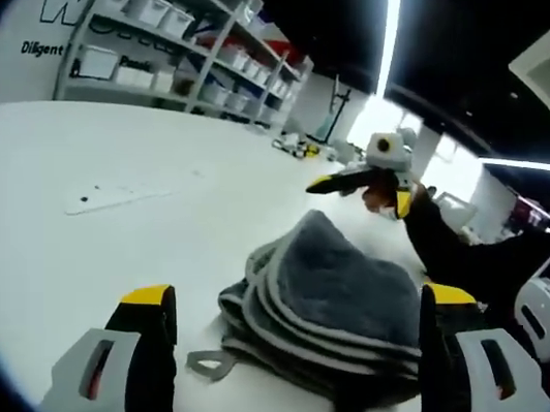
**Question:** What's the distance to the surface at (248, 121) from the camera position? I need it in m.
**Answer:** Approximately 3.755 meters.

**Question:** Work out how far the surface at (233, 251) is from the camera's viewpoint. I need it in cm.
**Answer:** That's 25.4 centimeters.

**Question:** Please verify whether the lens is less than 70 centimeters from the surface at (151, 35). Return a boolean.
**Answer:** false

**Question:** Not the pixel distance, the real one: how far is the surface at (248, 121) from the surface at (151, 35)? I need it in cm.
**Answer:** Roughly 240.6 centimeters.

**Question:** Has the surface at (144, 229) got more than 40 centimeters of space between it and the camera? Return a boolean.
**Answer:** false

